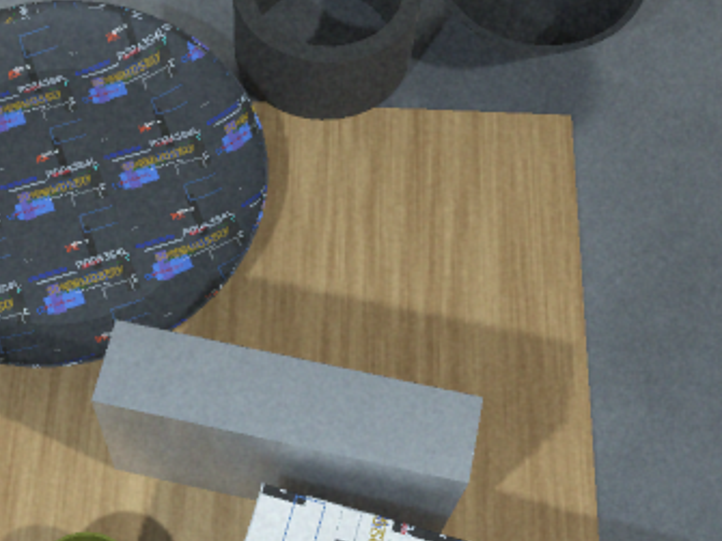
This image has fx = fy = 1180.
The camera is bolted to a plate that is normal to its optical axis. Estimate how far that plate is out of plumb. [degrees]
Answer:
62
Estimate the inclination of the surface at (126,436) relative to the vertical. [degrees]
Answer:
0
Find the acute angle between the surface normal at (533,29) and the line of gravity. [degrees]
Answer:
0
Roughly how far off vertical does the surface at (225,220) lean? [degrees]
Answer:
64
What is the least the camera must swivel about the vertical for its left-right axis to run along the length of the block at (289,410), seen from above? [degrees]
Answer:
11
